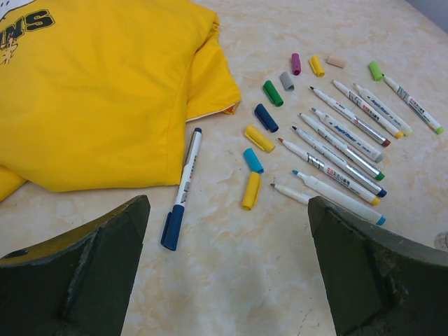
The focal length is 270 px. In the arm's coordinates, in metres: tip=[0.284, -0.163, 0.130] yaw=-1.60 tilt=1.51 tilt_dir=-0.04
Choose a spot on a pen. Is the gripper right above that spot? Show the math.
Pen: pixel (170, 236)
Going straight down, the gripper lands at: (207, 267)
Error right in the picture ≈ -0.035 m
Error up in the picture ≈ 0.021 m
Picture right, in the arm's axes = (cos(yaw), sin(yaw)) = (cos(-1.60), sin(-1.60)) = (-0.029, -1.000)
Picture up, in the arm's axes = (-sin(yaw), cos(yaw)) = (1.000, -0.029)
Move = error right · picture right + error up · picture up = -0.035 · (-0.029, -1.000) + 0.021 · (1.000, -0.029) = (0.022, 0.034) m
Target = tip + move = (0.284, -0.163) + (0.022, 0.034) = (0.306, -0.129) m
Length of the move = √(0.022² + 0.034²) = 0.040 m
Lined up (within 0.02 m)? 0.040 ≥ 0.02, so no
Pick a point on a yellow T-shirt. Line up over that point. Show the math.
Yellow T-shirt: pixel (105, 78)
Going straight down, the gripper lands at: (207, 267)
Error right in the picture ≈ -0.119 m
Error up in the picture ≈ 0.159 m
Picture right, in the arm's axes = (cos(yaw), sin(yaw)) = (cos(-1.60), sin(-1.60)) = (-0.029, -1.000)
Picture up, in the arm's axes = (-sin(yaw), cos(yaw)) = (1.000, -0.029)
Move = error right · picture right + error up · picture up = -0.119 · (-0.029, -1.000) + 0.159 · (1.000, -0.029) = (0.162, 0.114) m
Target = tip + move = (0.284, -0.163) + (0.162, 0.114) = (0.446, -0.049) m
Length of the move = √(0.162² + 0.114²) = 0.198 m
Already lined up (within 0.02 m)? 0.198 ≥ 0.02, so no
